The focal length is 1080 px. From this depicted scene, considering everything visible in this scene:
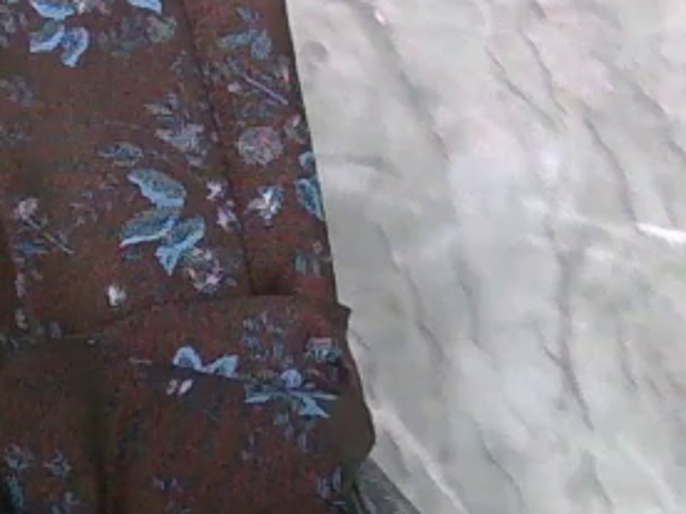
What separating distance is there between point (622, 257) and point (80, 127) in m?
0.08

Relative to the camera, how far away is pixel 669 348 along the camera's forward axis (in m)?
0.16

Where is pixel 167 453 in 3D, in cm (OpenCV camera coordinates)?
(-1.9, 2.1, 11.5)

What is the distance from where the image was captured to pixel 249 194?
0.16 m

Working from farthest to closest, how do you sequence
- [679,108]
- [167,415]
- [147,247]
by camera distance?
[679,108] → [147,247] → [167,415]

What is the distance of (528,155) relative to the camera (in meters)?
0.17

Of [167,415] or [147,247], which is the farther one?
[147,247]

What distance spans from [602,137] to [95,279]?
81 mm

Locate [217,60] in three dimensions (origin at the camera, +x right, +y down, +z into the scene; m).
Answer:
(-0.020, -0.030, 0.165)

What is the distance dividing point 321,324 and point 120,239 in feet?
0.11

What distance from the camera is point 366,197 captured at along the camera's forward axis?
0.554 ft

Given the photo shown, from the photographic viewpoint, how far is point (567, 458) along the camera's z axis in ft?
0.52

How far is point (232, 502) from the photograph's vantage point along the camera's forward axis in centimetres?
11.1

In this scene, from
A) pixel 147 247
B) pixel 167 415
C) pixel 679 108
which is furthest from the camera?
pixel 679 108

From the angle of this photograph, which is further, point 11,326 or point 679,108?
point 679,108

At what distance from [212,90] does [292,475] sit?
0.229 feet

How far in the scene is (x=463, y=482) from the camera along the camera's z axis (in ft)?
0.51

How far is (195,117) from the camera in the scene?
0.16 meters

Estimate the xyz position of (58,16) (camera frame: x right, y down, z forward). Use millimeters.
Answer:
(-44, -37, 163)

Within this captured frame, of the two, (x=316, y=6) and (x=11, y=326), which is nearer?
(x=11, y=326)

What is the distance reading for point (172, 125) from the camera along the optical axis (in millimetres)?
160

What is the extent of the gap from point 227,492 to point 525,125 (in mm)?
86

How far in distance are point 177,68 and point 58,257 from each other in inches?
1.35
